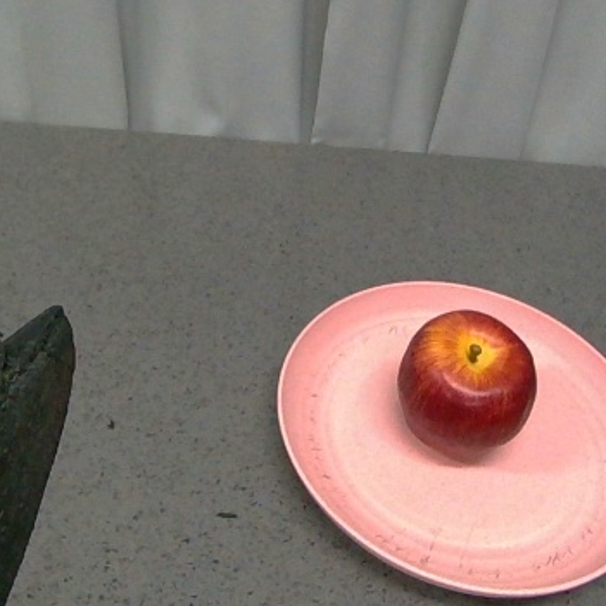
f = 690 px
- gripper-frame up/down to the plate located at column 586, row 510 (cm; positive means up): -27.3
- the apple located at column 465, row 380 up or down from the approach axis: down
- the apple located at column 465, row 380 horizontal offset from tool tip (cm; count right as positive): 8.6
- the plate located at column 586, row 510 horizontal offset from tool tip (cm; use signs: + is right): 15.6
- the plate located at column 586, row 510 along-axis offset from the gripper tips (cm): 16.9
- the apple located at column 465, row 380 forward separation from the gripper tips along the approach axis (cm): 20.2
